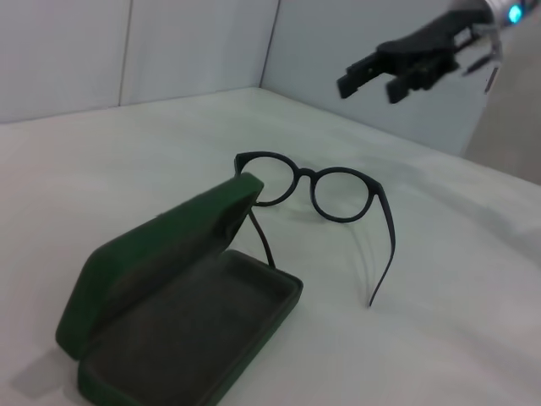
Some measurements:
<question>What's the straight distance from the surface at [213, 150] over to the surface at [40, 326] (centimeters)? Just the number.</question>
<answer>36.0</answer>
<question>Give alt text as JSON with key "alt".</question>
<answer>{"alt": "Black round glasses beside an open green case on a white table, with a dark gripper above"}</answer>
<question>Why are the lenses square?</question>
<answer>They aren't; they're round.</answer>
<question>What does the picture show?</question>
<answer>An open green case and a pair of black-framed glasses sit on a white surface, with a dark robotic gripper at the upper right.</answer>
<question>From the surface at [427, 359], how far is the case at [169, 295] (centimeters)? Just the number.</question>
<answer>17.8</answer>
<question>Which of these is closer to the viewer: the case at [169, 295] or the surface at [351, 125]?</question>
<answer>case at [169, 295]</answer>
